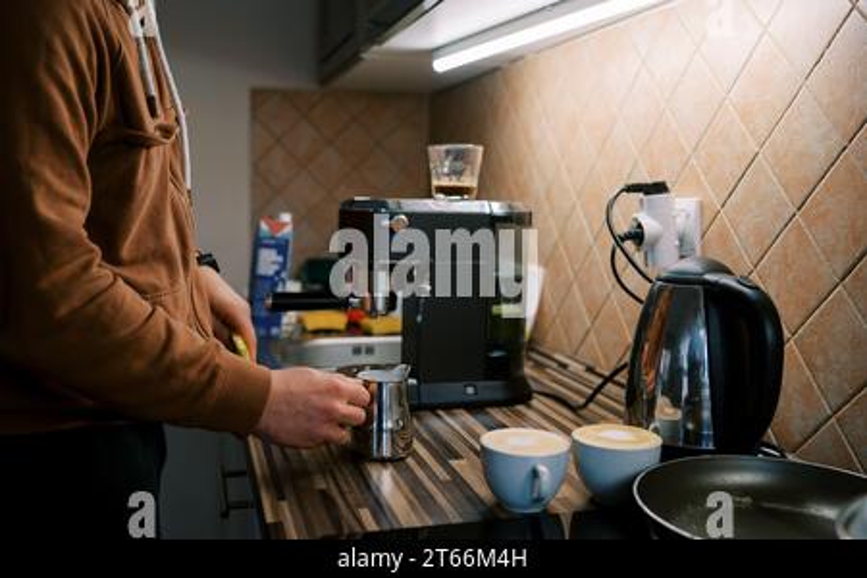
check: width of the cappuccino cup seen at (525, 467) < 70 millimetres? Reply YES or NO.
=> NO
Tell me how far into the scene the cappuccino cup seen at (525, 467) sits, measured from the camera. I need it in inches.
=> 51.1 inches
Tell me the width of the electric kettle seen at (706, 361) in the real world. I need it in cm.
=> 22.5 centimetres
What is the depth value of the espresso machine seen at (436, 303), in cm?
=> 171.7 centimetres
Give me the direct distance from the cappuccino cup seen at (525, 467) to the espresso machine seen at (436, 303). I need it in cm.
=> 46.2 centimetres
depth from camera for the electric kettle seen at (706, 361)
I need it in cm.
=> 140.0 centimetres
